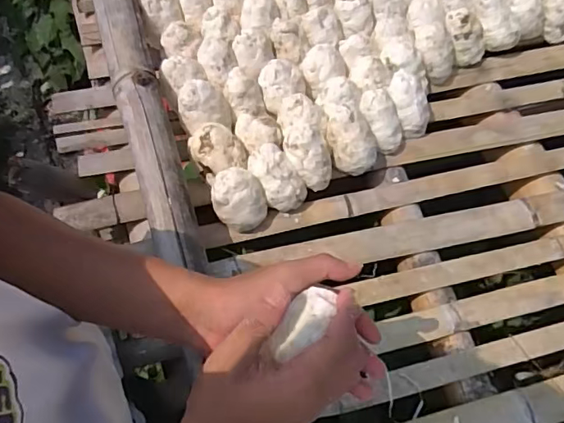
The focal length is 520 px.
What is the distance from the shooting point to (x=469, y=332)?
685 mm

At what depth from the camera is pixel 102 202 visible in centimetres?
67.8

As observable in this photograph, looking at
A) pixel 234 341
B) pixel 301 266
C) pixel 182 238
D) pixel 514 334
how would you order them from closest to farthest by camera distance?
pixel 234 341, pixel 301 266, pixel 182 238, pixel 514 334

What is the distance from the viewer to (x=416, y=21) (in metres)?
0.824

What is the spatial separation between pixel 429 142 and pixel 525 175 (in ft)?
0.494

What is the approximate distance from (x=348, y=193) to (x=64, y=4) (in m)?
1.048

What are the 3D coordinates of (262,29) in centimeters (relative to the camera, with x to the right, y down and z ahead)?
(-2.9, -27.0, 75.8)

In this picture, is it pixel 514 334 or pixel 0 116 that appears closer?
pixel 514 334

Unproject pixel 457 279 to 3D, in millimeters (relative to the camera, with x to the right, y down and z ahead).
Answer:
(232, 89, 710)

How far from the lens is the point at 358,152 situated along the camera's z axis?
698 mm

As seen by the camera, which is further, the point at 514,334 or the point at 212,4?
the point at 212,4

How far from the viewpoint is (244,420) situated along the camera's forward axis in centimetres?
35.1

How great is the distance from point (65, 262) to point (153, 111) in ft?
0.968

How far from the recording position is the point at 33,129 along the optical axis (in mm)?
1503

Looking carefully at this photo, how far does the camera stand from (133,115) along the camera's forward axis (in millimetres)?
636

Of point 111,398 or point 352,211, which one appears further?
point 352,211

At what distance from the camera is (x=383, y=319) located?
2.217 feet

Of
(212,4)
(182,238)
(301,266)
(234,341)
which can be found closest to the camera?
(234,341)

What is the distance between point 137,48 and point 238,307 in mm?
444

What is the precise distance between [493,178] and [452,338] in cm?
25.3

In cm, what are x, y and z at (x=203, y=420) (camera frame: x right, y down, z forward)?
(-5.3, 14.1, 34.9)

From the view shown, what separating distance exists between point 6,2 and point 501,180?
64.35 inches

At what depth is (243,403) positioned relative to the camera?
1.145 ft
